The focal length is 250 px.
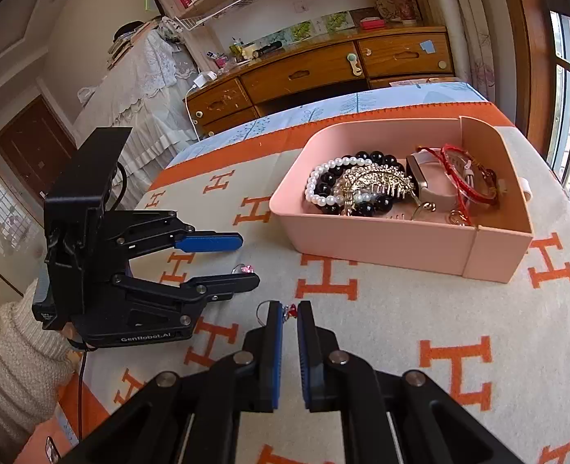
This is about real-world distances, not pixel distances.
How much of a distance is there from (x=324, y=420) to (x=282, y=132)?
384mm

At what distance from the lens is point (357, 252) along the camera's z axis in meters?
0.17

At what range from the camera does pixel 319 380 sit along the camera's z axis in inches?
2.71

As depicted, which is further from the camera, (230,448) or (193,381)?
(193,381)

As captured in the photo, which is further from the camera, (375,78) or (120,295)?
(375,78)

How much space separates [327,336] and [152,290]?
116mm

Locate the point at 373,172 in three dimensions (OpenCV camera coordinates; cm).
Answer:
(7.2, -4.9, 19.2)

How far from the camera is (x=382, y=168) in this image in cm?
18.9

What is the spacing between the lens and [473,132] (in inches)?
6.33

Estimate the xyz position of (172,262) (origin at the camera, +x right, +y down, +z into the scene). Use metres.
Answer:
(-0.133, 0.035, 0.273)

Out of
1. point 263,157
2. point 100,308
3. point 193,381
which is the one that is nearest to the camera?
point 193,381

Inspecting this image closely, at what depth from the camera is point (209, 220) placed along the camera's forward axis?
11.69 inches

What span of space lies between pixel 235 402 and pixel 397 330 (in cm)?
11.0

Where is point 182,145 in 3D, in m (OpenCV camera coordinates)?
(-0.548, -0.470, 1.211)

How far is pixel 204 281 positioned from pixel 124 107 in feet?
5.22

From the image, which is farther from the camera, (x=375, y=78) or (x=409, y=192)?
(x=375, y=78)

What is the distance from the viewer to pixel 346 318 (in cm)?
15.3

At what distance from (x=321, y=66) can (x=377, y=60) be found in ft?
0.70

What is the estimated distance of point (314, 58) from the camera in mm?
771

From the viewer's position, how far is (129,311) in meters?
0.13

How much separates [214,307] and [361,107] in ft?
1.15

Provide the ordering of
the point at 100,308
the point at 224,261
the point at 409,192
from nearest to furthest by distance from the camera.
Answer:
the point at 100,308 → the point at 409,192 → the point at 224,261

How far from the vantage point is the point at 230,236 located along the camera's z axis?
0.722 ft
